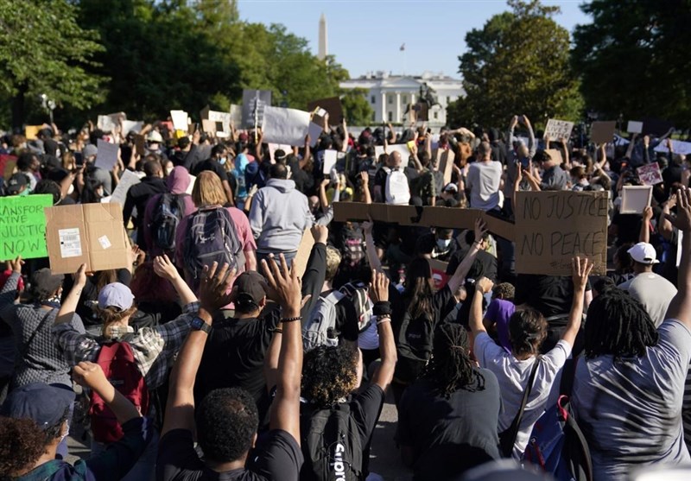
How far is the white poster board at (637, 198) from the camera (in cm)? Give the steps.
Edge pixels: (620, 199), (651, 199)
True span: about 31.5 cm
Span in pixels = 651 - 620 = 31 px
Focal length: about 780 px
Depth = focal length * true span / span in pixels = 780 * 31.5 / 31 = 792.6 cm
